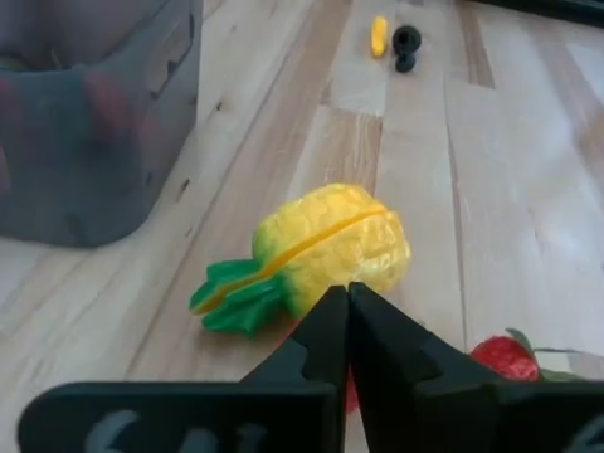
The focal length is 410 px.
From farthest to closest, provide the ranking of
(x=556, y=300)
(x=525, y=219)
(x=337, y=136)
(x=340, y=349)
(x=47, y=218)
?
(x=337, y=136), (x=525, y=219), (x=556, y=300), (x=47, y=218), (x=340, y=349)

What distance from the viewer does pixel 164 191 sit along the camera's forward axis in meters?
0.20

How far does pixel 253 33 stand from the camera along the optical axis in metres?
0.33

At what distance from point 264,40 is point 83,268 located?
0.787 ft

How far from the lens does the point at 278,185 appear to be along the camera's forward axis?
21.1 centimetres

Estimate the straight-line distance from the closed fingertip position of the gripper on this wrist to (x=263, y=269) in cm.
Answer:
4.1

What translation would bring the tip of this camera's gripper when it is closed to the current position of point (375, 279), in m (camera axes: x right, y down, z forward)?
(0.014, -0.002, 0.030)

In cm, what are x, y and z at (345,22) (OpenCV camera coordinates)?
(4.0, -18.8, 37.4)

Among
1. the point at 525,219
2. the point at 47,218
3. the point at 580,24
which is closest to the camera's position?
the point at 47,218

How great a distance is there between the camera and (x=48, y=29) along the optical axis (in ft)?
0.77

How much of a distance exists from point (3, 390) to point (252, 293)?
0.08 m

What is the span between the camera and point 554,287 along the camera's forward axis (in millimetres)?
187

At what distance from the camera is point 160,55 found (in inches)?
5.99

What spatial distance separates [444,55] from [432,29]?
0.06m

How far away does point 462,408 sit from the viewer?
0.04 metres

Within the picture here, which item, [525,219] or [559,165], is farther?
[559,165]

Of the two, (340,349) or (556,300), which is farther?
(556,300)

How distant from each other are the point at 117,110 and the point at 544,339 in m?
0.18

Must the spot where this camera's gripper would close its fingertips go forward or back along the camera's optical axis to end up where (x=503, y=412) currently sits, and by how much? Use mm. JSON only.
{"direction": "back", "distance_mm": 74}

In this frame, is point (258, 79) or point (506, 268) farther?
point (258, 79)

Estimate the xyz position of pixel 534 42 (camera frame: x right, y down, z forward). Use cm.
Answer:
(23.3, -18.5, 40.4)

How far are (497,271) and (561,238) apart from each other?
0.170ft

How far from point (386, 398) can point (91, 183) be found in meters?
0.12

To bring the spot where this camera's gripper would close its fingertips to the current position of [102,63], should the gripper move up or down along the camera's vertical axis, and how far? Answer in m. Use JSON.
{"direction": "up", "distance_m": 0.066}

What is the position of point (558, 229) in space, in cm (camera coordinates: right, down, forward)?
(13.8, 0.2, 21.6)

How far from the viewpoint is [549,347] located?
16.4cm

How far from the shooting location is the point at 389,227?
14.6 centimetres
